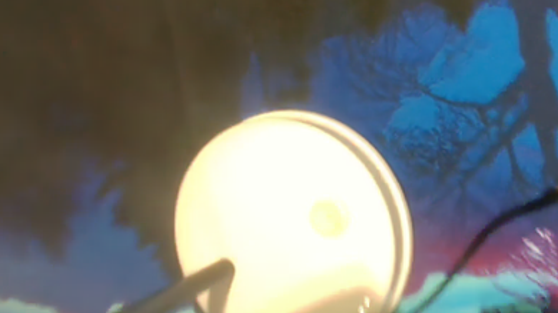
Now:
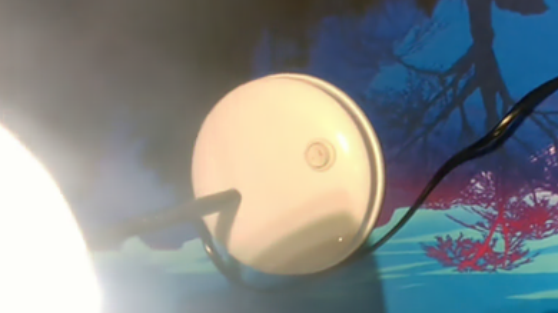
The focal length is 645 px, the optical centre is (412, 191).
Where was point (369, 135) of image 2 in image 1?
[392, 188]
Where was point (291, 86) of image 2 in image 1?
[290, 128]
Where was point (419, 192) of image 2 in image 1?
[458, 256]
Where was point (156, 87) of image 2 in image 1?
[128, 128]
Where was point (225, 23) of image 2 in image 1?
[205, 47]
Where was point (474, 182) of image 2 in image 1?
[528, 243]
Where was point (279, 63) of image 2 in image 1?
[273, 98]
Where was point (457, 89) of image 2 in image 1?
[503, 125]
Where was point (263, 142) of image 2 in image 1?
[259, 200]
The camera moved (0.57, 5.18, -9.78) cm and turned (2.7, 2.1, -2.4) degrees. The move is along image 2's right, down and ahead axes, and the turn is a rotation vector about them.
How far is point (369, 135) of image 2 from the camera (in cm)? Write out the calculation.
Match in image 1: (392, 188)
Lens distortion: small
Without the rotation = (392, 188) rotated by (-2.7, -2.1, 2.4) degrees = (368, 217)
Parallax in y = 217 − 135 = 82 px
Pixels from centre = 217 − 191 = 26 px
Depth = (focal length × move down − pixels from centre × move ahead) / parallax = (645 × 5.18 − 26 × (-9.78)) / 82 = (3341.1 − (-254.28)) / 82 = 3595.38 / 82 = 43.8 cm
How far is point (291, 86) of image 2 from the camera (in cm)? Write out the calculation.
Match in image 1: (290, 128)
Lens distortion: small
Without the rotation = (290, 128) rotated by (-2.7, -2.1, 2.4) degrees = (268, 153)
Parallax in y = 153 − 86 = 67 px
Pixels from centre = 153 − 191 = -38 px
Depth = (focal length × move down − pixels from centre × move ahead) / parallax = (645 × 5.18 − (-38) × (-9.78)) / 67 = (3341.1 − 371.64) / 67 = 2969.46 / 67 = 44.3 cm
